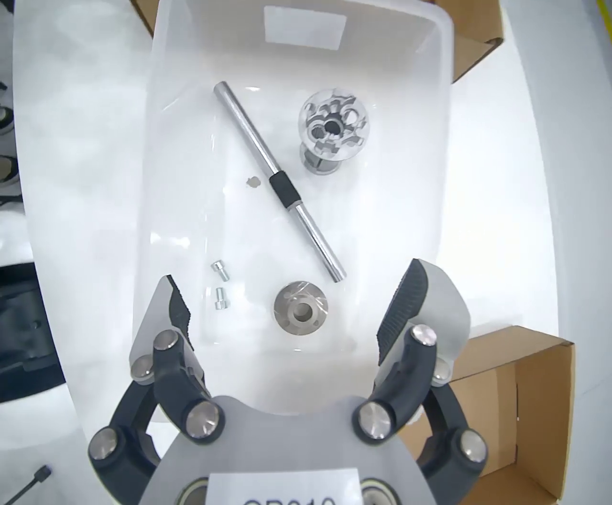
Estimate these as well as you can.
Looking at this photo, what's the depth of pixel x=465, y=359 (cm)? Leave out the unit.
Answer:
21.7
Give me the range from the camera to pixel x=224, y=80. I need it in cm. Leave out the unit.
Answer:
22.9
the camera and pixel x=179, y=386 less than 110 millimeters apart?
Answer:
Yes
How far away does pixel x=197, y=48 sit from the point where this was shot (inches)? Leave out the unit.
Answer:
7.5
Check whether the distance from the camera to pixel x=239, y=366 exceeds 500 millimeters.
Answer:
No
